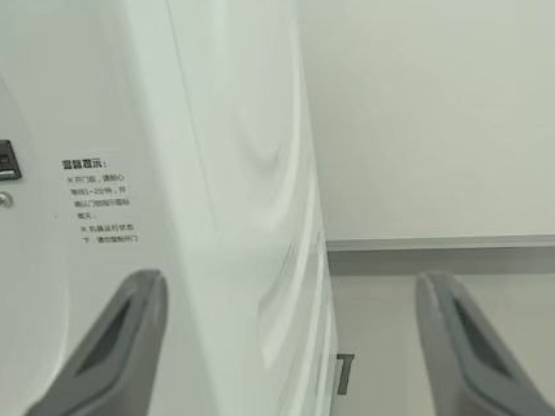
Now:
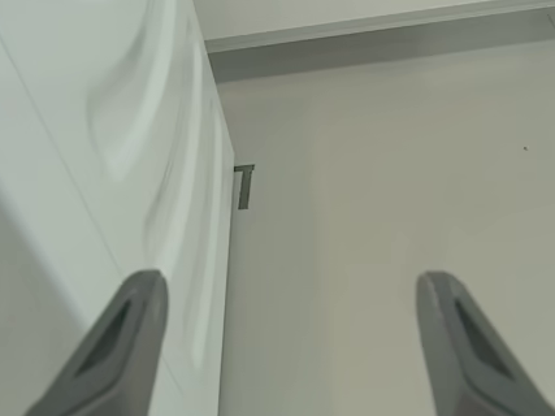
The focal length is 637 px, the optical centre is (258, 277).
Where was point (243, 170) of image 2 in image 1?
[345, 358]
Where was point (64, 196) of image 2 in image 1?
[240, 381]
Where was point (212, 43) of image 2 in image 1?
[332, 243]
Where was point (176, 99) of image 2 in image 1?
[306, 299]
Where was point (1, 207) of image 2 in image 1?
[209, 387]
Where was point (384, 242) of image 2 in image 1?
out of view
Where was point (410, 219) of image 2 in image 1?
out of view
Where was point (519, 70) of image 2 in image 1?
out of view
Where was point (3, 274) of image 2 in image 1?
out of view
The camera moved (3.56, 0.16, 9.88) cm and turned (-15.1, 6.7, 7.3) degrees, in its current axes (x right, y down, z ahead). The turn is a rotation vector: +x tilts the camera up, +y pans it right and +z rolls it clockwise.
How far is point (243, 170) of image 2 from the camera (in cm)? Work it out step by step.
In image 1: (345, 358)
Lens distortion: small
Corrected for the turn = (345, 358) rotated by (15.1, -6.7, -7.3) degrees = (269, 182)
Shift in x = 269 - 243 = 26 px
Pixels from centre = 269 - 258 = 11 px
Depth = (focal length * move right - pixels from centre * move ahead) / shift = (637 * 3.56 - 11 * 9.88) / 26 = (2267.72 - 108.68) / 26 = 2159.04 / 26 = 83.0 cm
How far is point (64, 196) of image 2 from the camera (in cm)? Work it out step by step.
In image 1: (240, 381)
Lens distortion: small
Corrected for the turn = (240, 381) rotated by (15.1, -6.7, -7.3) degrees = (168, 219)
Shift in x = 168 - 64 = 104 px
Pixels from centre = 168 - 258 = -90 px
Depth = (focal length * move right - pixels from centre * move ahead) / shift = (637 * 3.56 - (-90) * 9.88) / 104 = (2267.72 - (-889.2)) / 104 = 3156.92 / 104 = 30.4 cm
